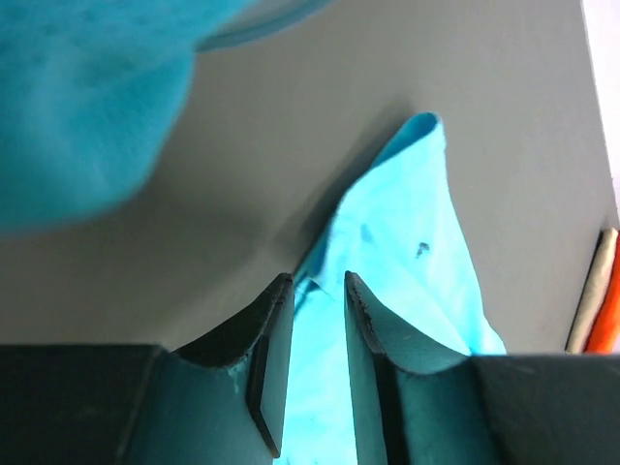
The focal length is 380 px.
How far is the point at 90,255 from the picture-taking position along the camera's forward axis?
0.382ft

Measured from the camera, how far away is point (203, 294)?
0.146 m

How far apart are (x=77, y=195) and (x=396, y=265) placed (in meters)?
0.147

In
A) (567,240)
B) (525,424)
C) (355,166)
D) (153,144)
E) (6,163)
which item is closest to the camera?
(525,424)

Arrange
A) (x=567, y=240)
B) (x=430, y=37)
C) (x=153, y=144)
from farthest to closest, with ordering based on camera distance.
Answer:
(x=567, y=240) → (x=430, y=37) → (x=153, y=144)

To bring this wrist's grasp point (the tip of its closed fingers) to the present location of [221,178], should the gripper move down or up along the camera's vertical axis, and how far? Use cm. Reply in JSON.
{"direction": "up", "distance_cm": 4.0}

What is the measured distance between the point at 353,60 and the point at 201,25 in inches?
3.07

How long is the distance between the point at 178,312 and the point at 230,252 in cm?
2.9

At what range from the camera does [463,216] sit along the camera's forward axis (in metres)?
0.286

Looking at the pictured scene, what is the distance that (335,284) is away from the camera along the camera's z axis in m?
0.170

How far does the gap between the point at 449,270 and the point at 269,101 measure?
0.535 feet

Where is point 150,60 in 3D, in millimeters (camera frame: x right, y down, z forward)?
(-51, -54, 117)

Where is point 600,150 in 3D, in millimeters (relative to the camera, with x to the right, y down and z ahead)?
(421, -122, 553)

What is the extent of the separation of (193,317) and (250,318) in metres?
0.057

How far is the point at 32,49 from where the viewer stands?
0.317 feet

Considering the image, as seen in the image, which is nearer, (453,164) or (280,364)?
(280,364)

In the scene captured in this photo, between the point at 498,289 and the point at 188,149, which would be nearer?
the point at 188,149

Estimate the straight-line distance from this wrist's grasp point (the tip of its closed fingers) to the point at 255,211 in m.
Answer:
0.038

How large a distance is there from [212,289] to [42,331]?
5.6 cm

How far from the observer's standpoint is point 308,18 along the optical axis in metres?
0.156

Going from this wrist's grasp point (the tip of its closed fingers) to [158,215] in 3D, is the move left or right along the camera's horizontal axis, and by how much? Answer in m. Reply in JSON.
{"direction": "left", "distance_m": 0.054}

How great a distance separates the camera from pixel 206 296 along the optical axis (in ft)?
0.481

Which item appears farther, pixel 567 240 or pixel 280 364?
pixel 567 240

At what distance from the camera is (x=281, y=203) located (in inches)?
6.44

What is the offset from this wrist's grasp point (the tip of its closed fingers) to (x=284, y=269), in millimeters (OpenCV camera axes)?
(-15, -3, 22)

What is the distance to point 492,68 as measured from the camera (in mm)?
277

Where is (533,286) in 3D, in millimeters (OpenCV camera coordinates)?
(256, 62, 441)
